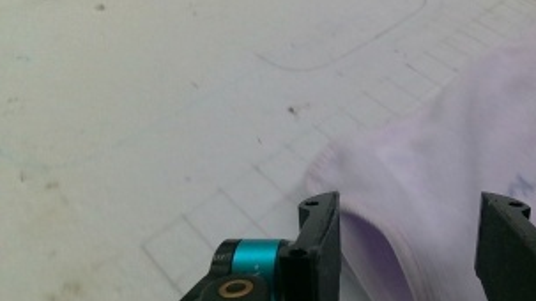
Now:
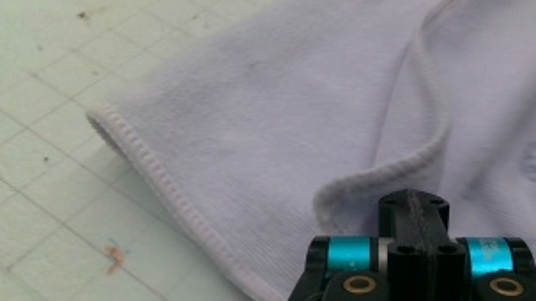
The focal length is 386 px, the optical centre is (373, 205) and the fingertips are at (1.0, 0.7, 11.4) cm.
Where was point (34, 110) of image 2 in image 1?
[259, 206]
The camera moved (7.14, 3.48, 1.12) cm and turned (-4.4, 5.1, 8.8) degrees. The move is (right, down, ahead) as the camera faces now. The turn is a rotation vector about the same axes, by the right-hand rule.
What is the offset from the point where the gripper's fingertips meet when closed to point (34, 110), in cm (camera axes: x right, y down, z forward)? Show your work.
In image 1: (259, 206)
Lens distortion: small
Without the rotation = (259, 206) rotated by (4.4, -5.1, -8.8) degrees = (220, 197)
Parallax in x = 220 - 34 = 186 px
Pixels from centre = 220 - 373 = -153 px
Depth = (focal length · move right - pixels from centre · move ahead) / parallax = (386 · 7.14 - (-153) · 1.12) / 186 = (2756.04 - (-171.36)) / 186 = 2927.4 / 186 = 15.7 cm
Right of the camera ≈ -14.0 cm
Down from the camera ≈ -3.9 cm
From the fingertips = (right, down, depth) - fingertips = (-14.0, -3.9, 15.7) - (1.0, 0.7, 11.4) = (-15.0, -4.6, 4.3) cm
Would the fingertips close on that exact spot? no
